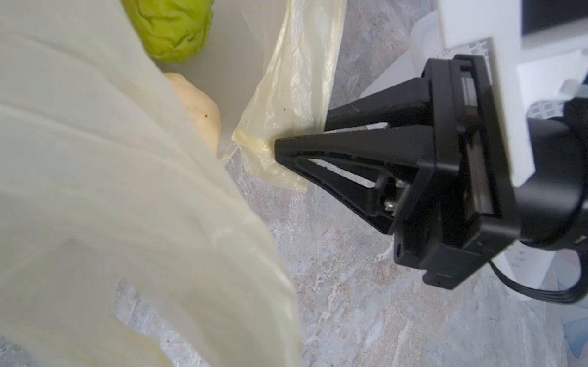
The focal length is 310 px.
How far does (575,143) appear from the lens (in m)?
0.16

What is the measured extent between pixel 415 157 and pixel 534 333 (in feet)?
1.89

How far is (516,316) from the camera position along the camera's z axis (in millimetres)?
532

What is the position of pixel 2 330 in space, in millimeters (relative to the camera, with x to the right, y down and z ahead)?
(-170, 81, 164)

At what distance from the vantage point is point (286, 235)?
29.3 cm

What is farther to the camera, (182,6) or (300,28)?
(182,6)

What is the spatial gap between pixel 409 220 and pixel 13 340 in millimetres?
234

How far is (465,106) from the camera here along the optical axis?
6.29 inches

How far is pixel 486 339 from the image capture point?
1.561 feet

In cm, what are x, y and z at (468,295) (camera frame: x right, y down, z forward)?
(23.0, 14.0, 46.2)

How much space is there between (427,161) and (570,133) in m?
0.07

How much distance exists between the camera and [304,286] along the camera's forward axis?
0.30 metres

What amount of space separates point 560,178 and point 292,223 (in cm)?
19.3

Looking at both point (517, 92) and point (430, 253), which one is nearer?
point (517, 92)

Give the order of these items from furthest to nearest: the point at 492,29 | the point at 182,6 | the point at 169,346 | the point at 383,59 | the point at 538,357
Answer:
1. the point at 538,357
2. the point at 383,59
3. the point at 169,346
4. the point at 182,6
5. the point at 492,29

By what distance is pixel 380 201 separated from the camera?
18.4cm

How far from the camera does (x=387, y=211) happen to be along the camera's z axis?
0.18 metres

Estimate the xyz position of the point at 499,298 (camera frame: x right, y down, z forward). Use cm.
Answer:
(29.7, 15.7, 50.9)

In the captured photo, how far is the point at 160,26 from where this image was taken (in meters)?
0.20

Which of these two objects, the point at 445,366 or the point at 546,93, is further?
the point at 445,366

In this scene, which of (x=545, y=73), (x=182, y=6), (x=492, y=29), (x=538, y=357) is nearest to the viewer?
(x=492, y=29)

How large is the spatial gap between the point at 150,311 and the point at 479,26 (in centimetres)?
23.5

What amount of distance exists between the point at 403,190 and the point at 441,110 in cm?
3.9
